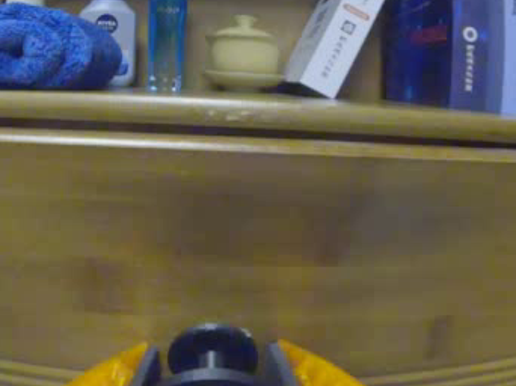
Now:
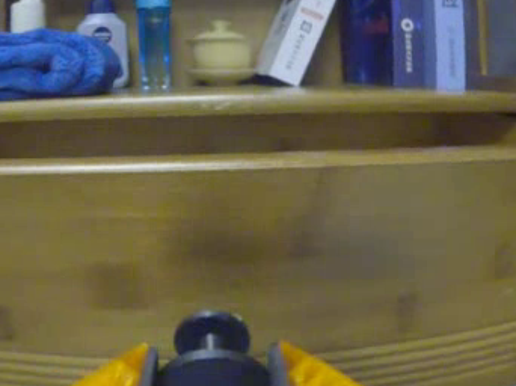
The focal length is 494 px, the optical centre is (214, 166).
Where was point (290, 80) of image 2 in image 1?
[325, 91]
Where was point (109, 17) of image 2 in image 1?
[117, 4]
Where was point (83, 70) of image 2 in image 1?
[63, 56]
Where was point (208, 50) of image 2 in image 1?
[230, 49]
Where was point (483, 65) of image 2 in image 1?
out of view
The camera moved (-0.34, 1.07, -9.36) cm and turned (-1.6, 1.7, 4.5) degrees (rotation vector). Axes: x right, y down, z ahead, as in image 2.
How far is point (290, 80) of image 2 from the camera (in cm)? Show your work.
In image 1: (325, 91)
Lens distortion: too large to triangulate
Depth by eye ≈ 50.0 cm
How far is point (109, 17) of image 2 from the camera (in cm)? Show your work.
In image 1: (117, 4)
Lens distortion: too large to triangulate
Depth by eye ≈ 57.8 cm
